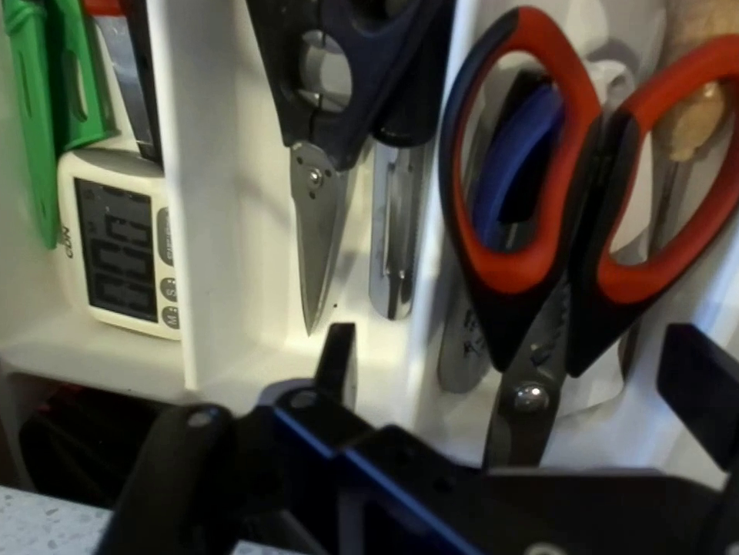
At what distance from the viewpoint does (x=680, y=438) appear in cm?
20.3

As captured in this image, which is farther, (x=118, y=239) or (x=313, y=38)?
(x=118, y=239)

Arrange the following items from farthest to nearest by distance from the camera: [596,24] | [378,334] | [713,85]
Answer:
[378,334], [596,24], [713,85]

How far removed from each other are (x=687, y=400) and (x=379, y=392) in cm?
13.9

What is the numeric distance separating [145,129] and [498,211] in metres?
0.145

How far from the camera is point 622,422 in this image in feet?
0.737

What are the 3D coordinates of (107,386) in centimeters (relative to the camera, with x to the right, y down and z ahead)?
(-11.2, 4.7, 24.8)

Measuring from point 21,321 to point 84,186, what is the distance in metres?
0.072

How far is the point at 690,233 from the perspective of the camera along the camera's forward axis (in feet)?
0.556

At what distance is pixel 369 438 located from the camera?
0.309 ft

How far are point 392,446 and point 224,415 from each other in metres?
0.036

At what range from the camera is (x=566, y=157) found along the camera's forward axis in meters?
0.158

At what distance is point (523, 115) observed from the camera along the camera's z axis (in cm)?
17.4

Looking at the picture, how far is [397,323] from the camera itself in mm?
249

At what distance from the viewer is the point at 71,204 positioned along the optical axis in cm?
24.1

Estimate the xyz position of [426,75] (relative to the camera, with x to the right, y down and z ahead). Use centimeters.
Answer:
(1.8, -6.4, 17.8)

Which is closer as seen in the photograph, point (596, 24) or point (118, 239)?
point (596, 24)
